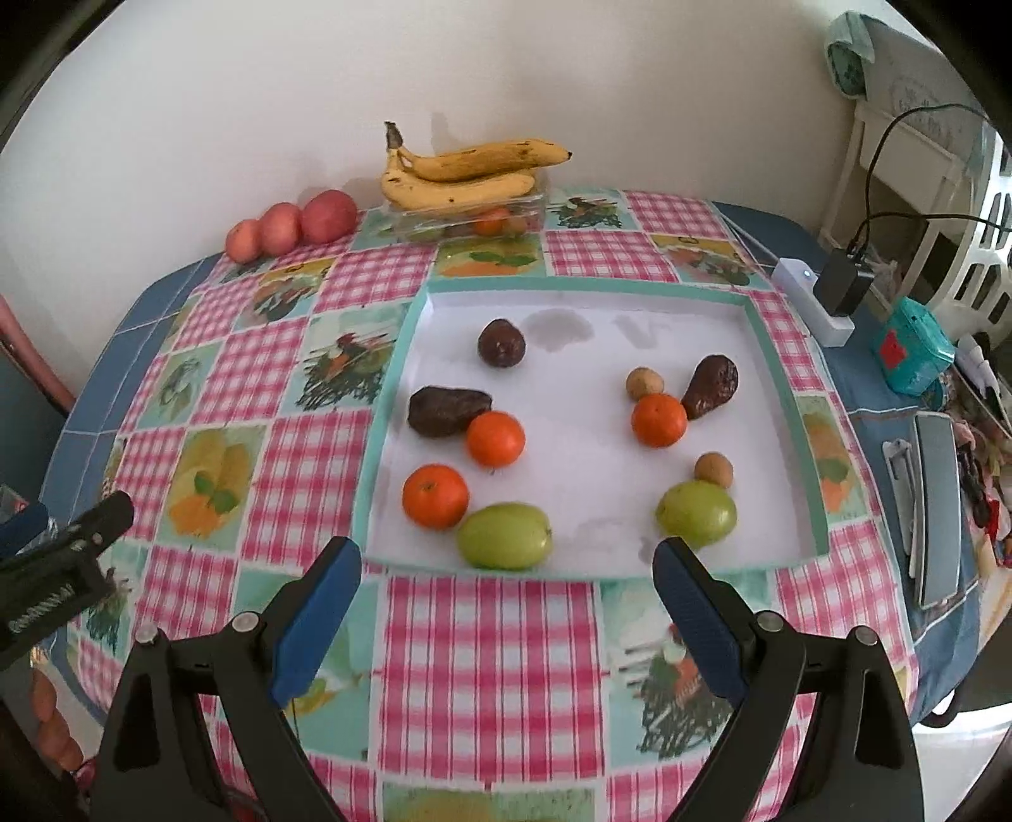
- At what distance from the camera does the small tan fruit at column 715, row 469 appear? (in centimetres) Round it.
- roughly 21 centimetres
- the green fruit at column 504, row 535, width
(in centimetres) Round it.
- roughly 4 centimetres
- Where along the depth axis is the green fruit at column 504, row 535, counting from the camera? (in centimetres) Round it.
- roughly 19 centimetres
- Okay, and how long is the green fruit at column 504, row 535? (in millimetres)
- roughly 50 millimetres
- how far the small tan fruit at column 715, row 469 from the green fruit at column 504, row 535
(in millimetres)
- roughly 134 millimetres
